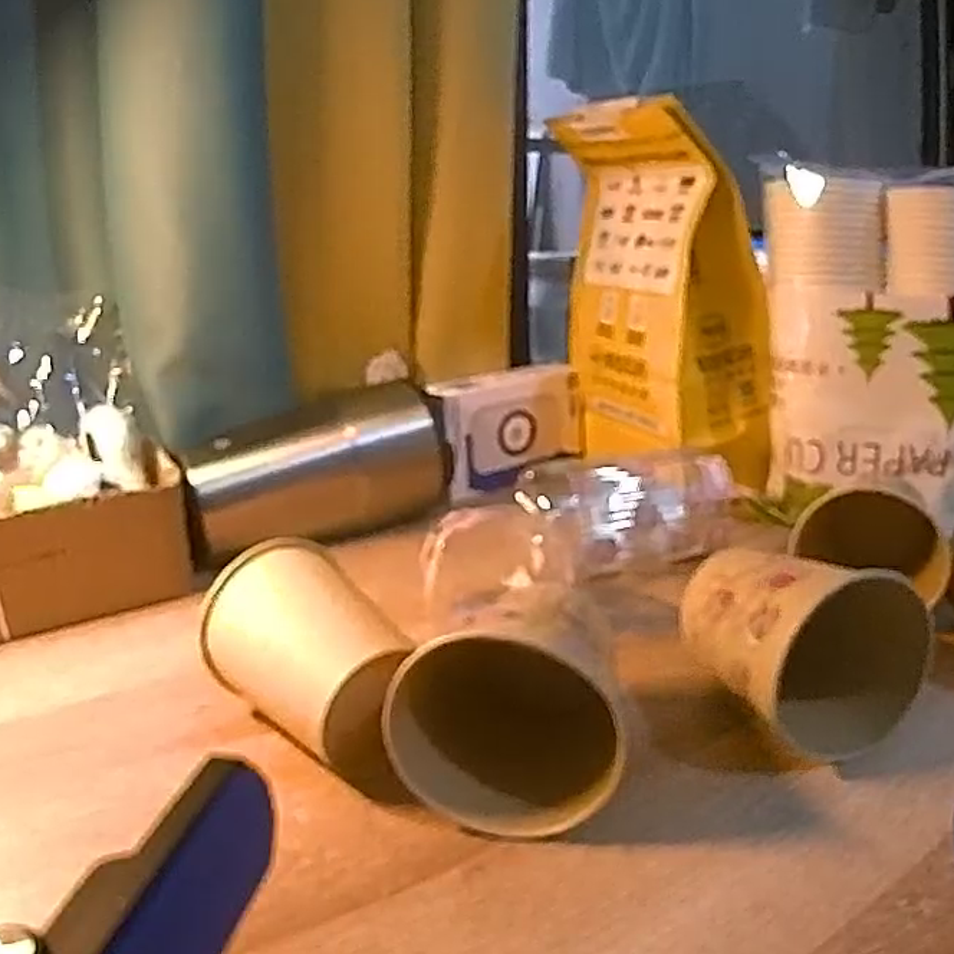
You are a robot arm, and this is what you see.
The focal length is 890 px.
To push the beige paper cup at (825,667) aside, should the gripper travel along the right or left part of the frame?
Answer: right
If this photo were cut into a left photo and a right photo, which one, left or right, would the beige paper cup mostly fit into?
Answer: right
